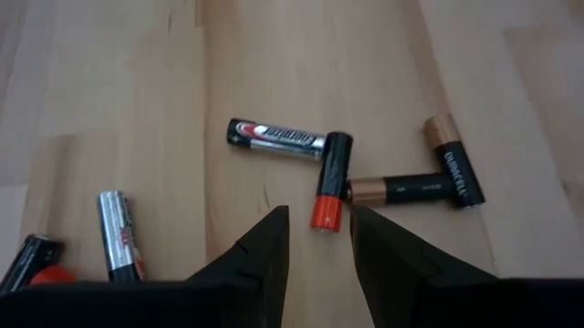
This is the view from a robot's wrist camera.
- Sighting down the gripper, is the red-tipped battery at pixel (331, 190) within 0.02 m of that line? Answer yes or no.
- Yes
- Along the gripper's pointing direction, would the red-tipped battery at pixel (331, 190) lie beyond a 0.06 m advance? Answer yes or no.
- No
